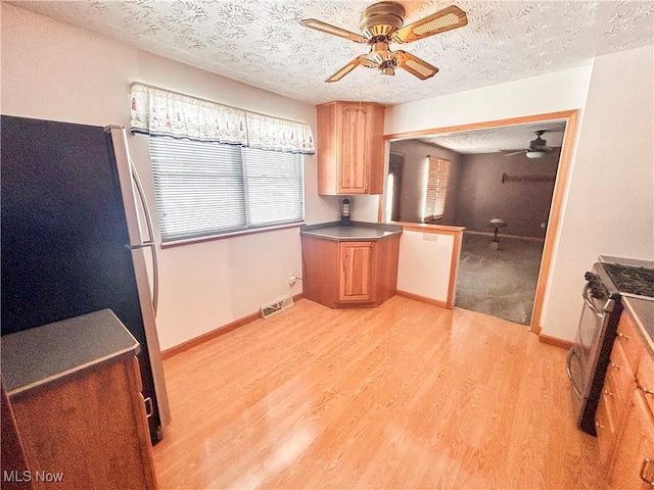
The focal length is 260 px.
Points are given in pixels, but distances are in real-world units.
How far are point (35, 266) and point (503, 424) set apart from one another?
2.54 m

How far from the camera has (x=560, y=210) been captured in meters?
2.33

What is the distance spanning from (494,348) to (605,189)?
5.03 feet

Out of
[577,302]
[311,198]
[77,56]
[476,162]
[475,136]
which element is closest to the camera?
[77,56]

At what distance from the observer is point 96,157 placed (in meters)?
1.22

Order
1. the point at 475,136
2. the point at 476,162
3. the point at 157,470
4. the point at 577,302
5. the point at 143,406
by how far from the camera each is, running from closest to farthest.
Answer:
the point at 143,406 → the point at 157,470 → the point at 577,302 → the point at 475,136 → the point at 476,162

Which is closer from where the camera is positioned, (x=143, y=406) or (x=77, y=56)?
(x=143, y=406)

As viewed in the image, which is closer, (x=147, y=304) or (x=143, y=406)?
(x=143, y=406)

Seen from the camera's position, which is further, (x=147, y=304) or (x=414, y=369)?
(x=414, y=369)

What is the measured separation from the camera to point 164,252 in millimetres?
2100

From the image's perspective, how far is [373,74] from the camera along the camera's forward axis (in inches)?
88.5

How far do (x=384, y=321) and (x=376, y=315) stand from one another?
0.45 ft

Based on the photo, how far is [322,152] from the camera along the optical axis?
10.7 feet

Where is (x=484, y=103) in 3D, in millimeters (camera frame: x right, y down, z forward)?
(1557, -1396, 2605)

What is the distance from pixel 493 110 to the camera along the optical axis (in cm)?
257

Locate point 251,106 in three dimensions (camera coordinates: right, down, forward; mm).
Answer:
(-724, -1335, 2547)

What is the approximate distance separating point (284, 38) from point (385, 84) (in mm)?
1152

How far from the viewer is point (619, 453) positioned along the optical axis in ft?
3.68

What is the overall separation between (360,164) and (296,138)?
804 mm

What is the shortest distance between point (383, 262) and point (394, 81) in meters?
1.86

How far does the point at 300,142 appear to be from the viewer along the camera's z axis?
2.97 m

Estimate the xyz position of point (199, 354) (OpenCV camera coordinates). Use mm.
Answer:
(-1089, 940, 2262)

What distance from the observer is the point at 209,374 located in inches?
80.0
